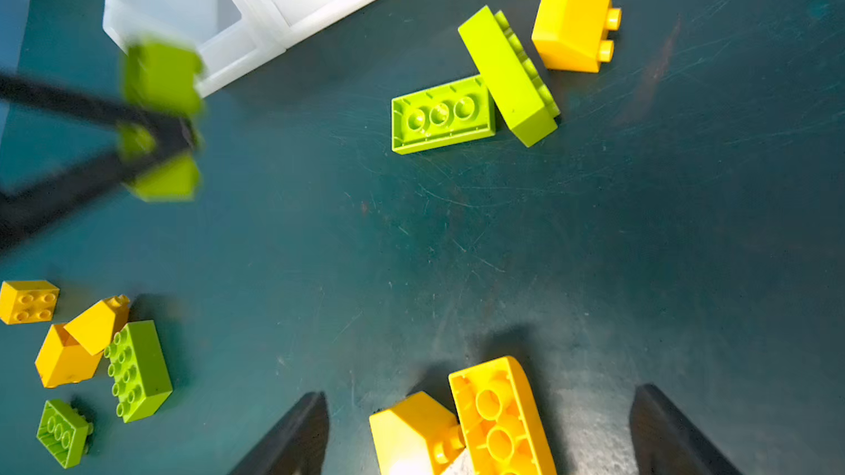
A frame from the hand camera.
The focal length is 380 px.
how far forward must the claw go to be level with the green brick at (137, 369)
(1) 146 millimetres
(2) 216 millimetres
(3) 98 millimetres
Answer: (1) 146 millimetres
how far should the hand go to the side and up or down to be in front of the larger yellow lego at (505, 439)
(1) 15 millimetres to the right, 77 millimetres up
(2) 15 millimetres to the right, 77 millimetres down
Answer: (2) 15 millimetres to the right, 77 millimetres down
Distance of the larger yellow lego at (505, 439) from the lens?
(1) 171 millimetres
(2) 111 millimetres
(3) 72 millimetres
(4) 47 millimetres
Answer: (1) 171 millimetres
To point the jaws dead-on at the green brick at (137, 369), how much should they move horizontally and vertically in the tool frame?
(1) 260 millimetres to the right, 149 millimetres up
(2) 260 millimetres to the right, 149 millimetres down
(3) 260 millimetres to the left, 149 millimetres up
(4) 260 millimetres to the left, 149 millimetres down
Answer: (4) 260 millimetres to the left, 149 millimetres down
